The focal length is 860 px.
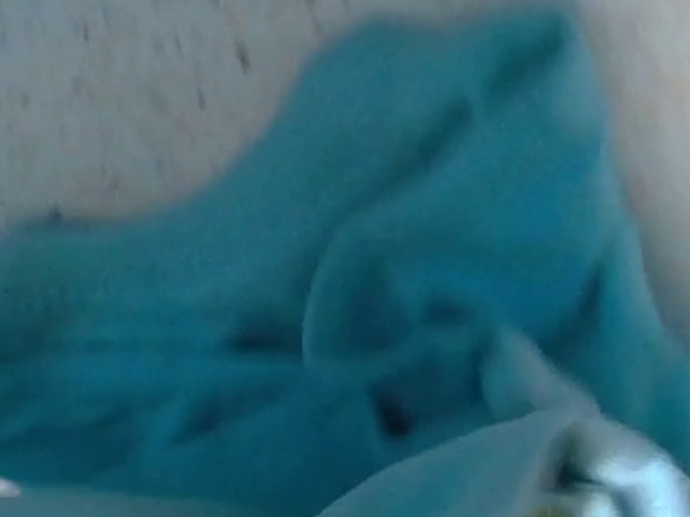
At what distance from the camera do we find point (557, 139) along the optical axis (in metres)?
0.15

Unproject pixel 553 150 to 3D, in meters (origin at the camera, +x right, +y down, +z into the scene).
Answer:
(0.036, -0.018, 0.150)

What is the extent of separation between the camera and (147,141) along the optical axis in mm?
194

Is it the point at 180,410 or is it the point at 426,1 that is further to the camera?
the point at 180,410

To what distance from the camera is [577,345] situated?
15.8cm

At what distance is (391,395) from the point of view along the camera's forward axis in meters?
0.17

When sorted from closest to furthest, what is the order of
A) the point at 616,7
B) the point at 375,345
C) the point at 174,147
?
1. the point at 616,7
2. the point at 375,345
3. the point at 174,147

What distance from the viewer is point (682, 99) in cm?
14.6

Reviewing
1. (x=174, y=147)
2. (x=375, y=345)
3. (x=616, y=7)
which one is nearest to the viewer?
(x=616, y=7)

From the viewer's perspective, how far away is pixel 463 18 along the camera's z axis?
0.15m

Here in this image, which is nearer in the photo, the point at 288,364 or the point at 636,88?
the point at 636,88

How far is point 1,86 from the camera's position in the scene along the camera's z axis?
205mm

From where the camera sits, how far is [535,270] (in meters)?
0.16

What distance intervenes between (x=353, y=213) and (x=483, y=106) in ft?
0.11

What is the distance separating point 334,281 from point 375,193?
0.062ft

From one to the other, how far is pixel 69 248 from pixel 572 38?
0.409 feet

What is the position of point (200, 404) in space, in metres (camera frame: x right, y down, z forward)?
(-0.033, 0.033, 0.192)

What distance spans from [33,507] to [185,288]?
0.06m

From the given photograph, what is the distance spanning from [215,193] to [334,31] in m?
0.04

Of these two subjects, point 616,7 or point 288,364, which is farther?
point 288,364

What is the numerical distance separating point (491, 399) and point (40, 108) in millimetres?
125

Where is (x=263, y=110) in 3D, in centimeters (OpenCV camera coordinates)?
(-1.7, -3.0, 17.9)

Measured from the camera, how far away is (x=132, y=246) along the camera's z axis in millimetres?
197
